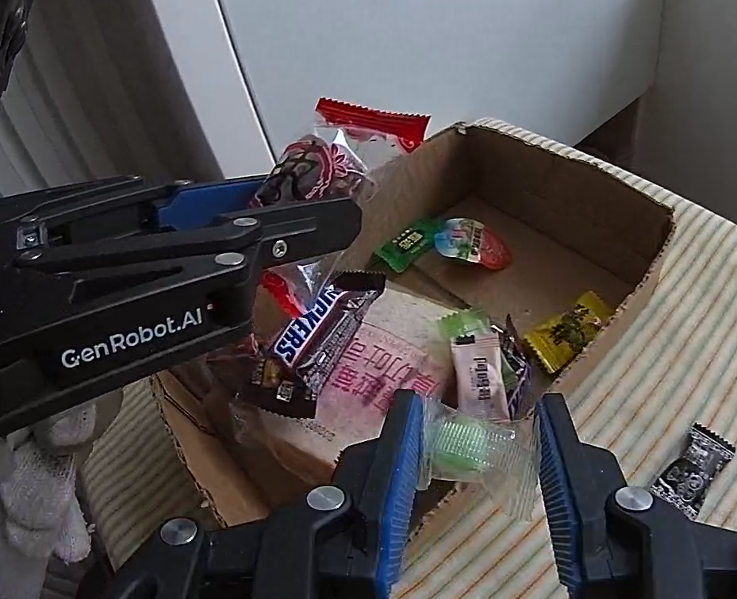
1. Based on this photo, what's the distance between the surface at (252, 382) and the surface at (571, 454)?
0.165 meters
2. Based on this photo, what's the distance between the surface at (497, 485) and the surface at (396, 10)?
0.333 meters
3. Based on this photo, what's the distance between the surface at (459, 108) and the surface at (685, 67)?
0.449 meters
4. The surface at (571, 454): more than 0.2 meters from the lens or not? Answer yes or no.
no
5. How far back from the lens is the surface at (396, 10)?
0.320 meters
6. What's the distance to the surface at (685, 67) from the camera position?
0.563 meters
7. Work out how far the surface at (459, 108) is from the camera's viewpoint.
0.418 meters
